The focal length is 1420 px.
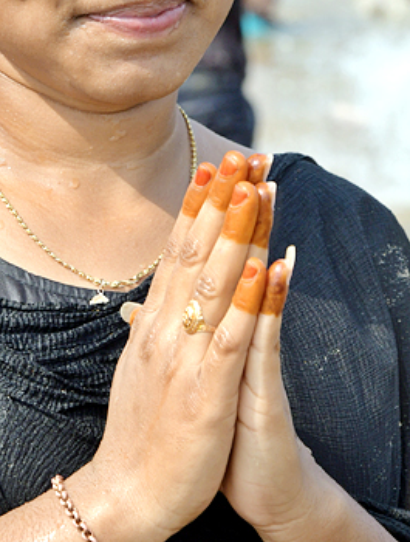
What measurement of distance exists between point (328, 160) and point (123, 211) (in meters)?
6.16

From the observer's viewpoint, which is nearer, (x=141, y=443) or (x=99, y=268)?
(x=141, y=443)

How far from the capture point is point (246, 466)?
58.4 inches

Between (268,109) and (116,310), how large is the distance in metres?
7.38

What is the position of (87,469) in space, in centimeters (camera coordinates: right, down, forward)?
(-12, 20, 148)

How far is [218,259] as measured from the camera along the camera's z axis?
141 cm

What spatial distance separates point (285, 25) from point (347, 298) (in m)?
9.77

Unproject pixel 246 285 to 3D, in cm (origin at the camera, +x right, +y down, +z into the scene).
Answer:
(4, 1, 140)

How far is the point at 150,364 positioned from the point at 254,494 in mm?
176

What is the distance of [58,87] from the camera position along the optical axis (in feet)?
5.39

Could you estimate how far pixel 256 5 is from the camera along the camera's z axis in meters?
10.6

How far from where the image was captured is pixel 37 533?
1.45m

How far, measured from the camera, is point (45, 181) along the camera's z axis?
1.75 m

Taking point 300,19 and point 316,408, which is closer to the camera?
point 316,408

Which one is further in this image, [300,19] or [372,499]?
[300,19]

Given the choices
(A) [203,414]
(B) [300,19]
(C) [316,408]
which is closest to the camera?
(A) [203,414]

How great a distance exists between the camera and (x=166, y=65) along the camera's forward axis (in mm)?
1598

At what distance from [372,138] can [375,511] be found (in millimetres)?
6603

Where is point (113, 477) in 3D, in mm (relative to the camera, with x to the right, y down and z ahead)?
(-93, 210, 1466)

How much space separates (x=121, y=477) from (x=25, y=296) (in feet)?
0.92

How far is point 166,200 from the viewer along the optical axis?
5.97 feet

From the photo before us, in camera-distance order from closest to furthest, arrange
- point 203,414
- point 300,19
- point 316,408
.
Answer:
1. point 203,414
2. point 316,408
3. point 300,19

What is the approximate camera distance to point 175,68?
161cm
